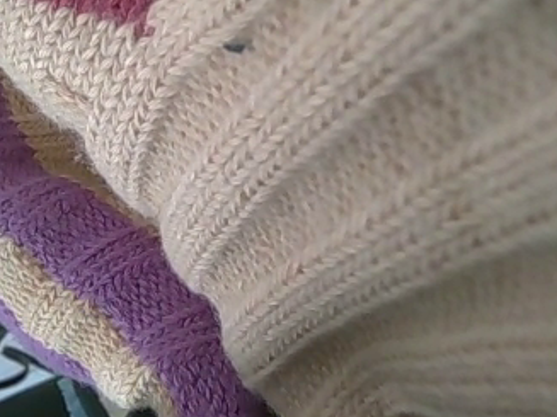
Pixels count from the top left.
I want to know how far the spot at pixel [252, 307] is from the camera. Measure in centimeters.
about 7.1 centimeters
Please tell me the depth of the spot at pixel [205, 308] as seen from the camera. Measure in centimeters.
about 8.1 centimeters
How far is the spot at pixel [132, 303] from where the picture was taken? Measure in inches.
about 3.2 inches
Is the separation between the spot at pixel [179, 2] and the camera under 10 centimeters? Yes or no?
yes
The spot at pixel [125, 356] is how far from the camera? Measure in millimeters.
about 80 millimeters
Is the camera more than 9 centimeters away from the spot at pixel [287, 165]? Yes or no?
no
